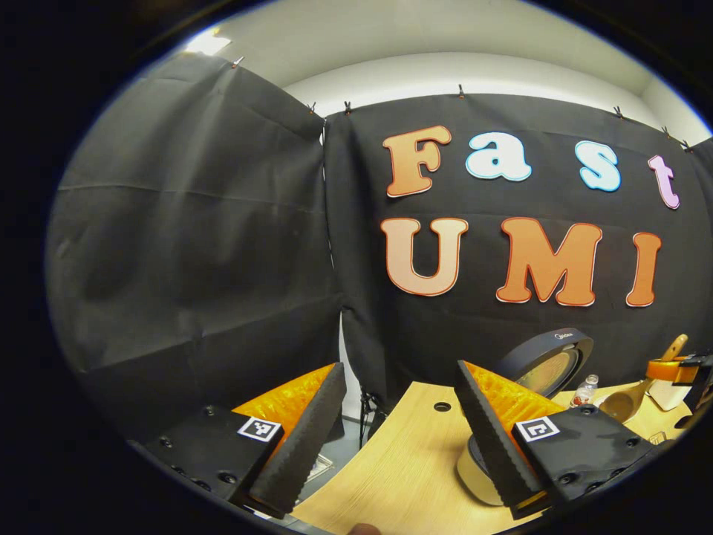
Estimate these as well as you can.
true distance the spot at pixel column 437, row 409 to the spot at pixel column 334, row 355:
0.51 meters
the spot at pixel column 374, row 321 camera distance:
1.03 meters
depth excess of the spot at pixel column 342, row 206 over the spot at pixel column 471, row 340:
0.25 meters
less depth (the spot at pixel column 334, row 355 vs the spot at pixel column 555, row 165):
The spot at pixel column 555, row 165
